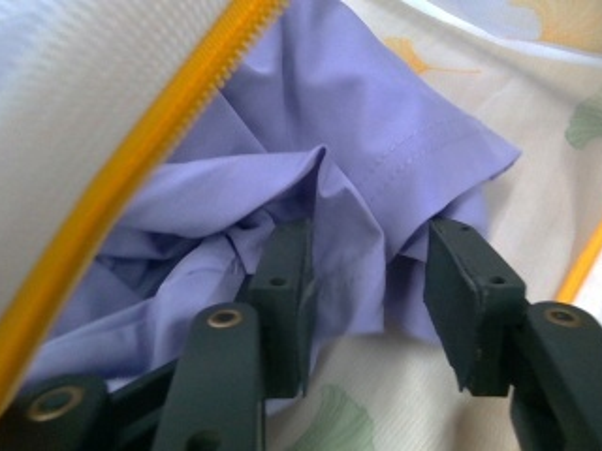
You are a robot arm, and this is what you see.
the garment near (309, 121) distance to camera = 14 centimetres
depth gap the spot at pixel (510, 230) vs the spot at pixel (444, 412) = 3 centimetres
the garment near (309, 121) ↔ the spot at pixel (96, 149) distance = 9 centimetres
